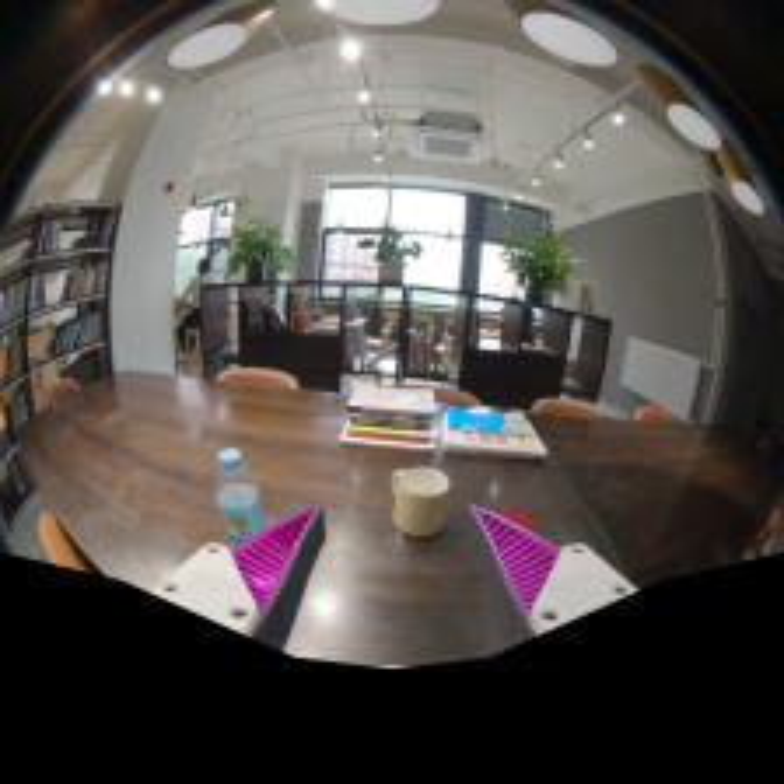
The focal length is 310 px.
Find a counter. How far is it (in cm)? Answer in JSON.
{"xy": [159, 439], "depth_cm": 64.2}
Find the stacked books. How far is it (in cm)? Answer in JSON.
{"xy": [442, 428], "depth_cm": 83.0}
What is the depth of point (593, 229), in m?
4.010
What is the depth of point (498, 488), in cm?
60.7
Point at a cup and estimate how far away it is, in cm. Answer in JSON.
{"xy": [421, 502], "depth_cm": 44.1}
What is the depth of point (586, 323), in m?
2.025
